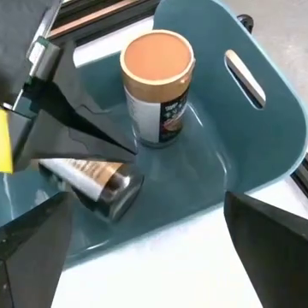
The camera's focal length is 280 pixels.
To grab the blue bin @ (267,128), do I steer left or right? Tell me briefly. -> The answer is right.
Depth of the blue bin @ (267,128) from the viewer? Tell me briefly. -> Looks like 22 cm.
